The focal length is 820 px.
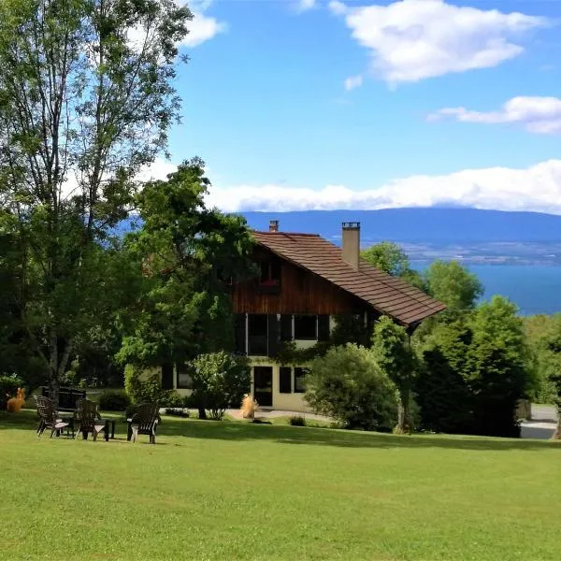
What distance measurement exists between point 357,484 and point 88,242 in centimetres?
1420

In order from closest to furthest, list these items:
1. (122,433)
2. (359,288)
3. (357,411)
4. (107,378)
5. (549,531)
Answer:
1. (549,531)
2. (122,433)
3. (357,411)
4. (359,288)
5. (107,378)

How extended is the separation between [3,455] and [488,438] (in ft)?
63.4

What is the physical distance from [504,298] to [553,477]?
23.9m

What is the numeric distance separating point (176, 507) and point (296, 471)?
15.5 feet

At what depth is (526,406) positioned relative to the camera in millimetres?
44156

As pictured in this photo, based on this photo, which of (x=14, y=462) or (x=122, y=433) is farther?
(x=122, y=433)

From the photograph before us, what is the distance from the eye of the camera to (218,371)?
32.7 meters

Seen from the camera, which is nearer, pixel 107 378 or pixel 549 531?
pixel 549 531

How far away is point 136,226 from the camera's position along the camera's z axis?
86.9 ft

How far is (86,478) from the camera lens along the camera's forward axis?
39.1 ft

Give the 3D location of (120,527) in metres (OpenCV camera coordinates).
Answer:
(-1.74, 2.68, 8.86)

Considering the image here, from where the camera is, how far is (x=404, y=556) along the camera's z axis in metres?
8.56

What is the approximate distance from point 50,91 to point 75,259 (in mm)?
5201

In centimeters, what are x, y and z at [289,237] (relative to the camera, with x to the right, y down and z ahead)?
(50, -241, 4622)

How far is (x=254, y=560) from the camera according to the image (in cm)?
799

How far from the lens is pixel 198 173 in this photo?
31781 mm

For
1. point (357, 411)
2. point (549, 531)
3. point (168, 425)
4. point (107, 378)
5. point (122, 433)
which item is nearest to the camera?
point (549, 531)

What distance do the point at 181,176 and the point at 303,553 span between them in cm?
2341

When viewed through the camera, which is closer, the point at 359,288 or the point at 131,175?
the point at 131,175

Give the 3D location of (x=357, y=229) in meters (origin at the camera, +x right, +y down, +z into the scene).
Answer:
(4.32, -2.85, 45.75)

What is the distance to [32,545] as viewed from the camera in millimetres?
7938

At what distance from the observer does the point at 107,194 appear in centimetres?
2559
